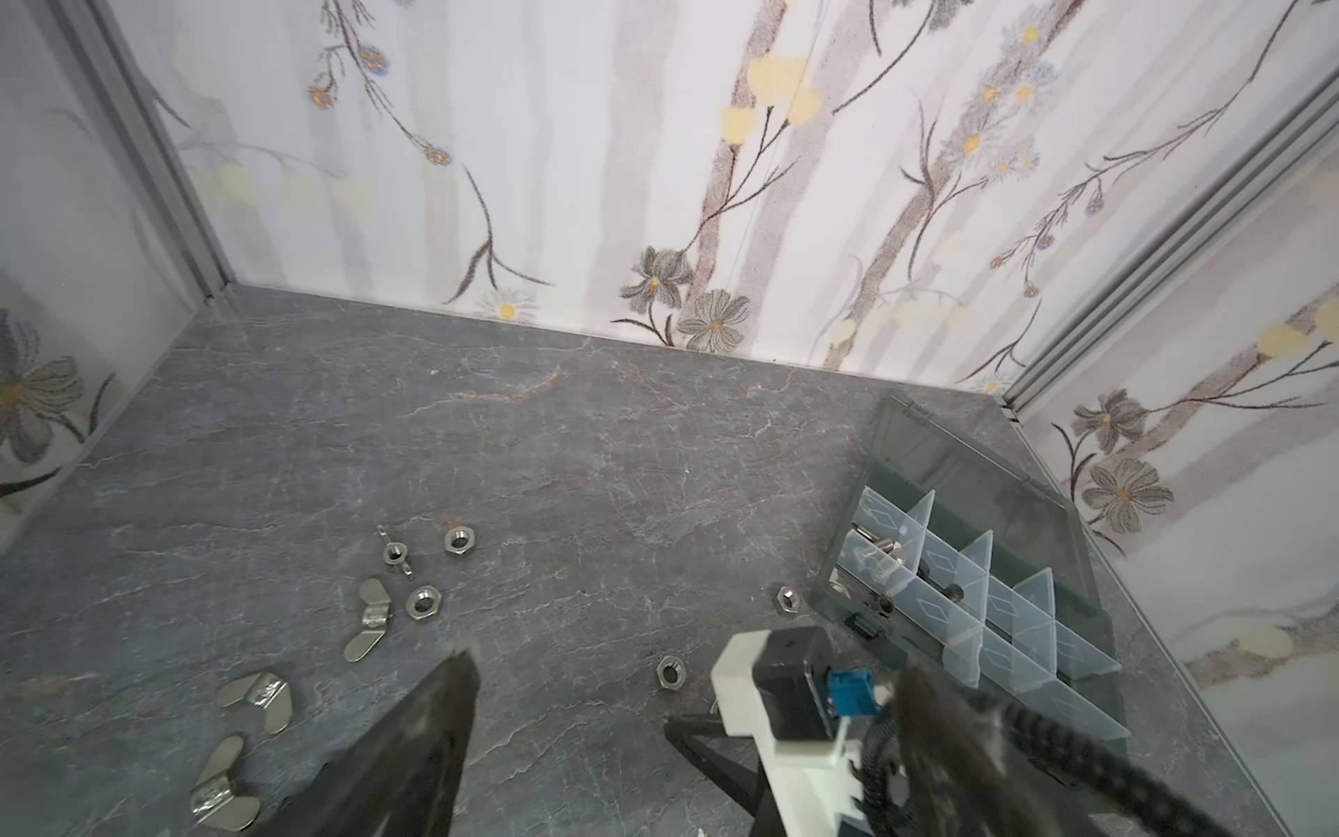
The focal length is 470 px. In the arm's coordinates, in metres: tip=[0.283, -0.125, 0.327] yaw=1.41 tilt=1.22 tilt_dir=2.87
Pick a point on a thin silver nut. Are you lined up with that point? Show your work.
Thin silver nut: pixel (670, 670)
Spot straight below the gripper: (544, 818)
Gap right in the image ~ 0.088 m
Gap up in the image ~ 0.093 m
Image right, in the arm's axes = (cos(yaw), sin(yaw)) = (cos(1.41), sin(1.41)) = (0.160, 0.987)
Image up, in the arm's axes = (-sin(yaw), cos(yaw)) = (-0.987, 0.160)
Move = gap right * image right + gap up * image up = 0.088 * (0.160, 0.987) + 0.093 * (-0.987, 0.160) = (-0.078, 0.102) m
Target = tip + move = (0.283, -0.125) + (-0.078, 0.102) = (0.205, -0.023) m
Distance to move = sqrt((-0.078)**2 + 0.102**2) = 0.128 m
Lined up (within 0.02 m)? 0.128 >= 0.02, so no
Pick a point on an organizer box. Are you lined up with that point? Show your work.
Organizer box: pixel (855, 616)
Spot straight below the gripper: (544, 818)
Gap right in the image ~ 0.256 m
Gap up in the image ~ 0.140 m
Image right, in the arm's axes = (cos(yaw), sin(yaw)) = (cos(1.41), sin(1.41)) = (0.160, 0.987)
Image up, in the arm's axes = (-sin(yaw), cos(yaw)) = (-0.987, 0.160)
Move = gap right * image right + gap up * image up = 0.256 * (0.160, 0.987) + 0.140 * (-0.987, 0.160) = (-0.097, 0.275) m
Target = tip + move = (0.283, -0.125) + (-0.097, 0.275) = (0.186, 0.150) m
Distance to move = sqrt((-0.097)**2 + 0.275**2) = 0.292 m
Lined up (within 0.02 m)? 0.292 >= 0.02, so no
